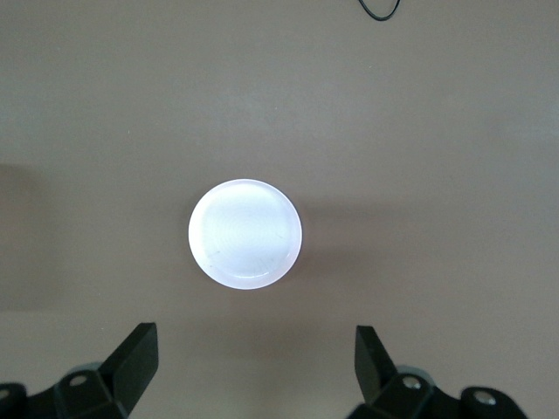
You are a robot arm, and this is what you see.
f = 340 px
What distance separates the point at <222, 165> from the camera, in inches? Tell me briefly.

Close to 21.8 in.

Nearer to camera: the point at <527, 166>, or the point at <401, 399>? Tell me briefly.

The point at <401, 399> is closest.

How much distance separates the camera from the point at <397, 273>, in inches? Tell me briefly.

23.0 in.

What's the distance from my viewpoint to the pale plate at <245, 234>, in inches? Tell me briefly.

22.4 in from the camera.

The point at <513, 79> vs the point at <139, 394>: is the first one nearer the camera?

no

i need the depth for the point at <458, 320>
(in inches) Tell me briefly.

23.5 in or so.

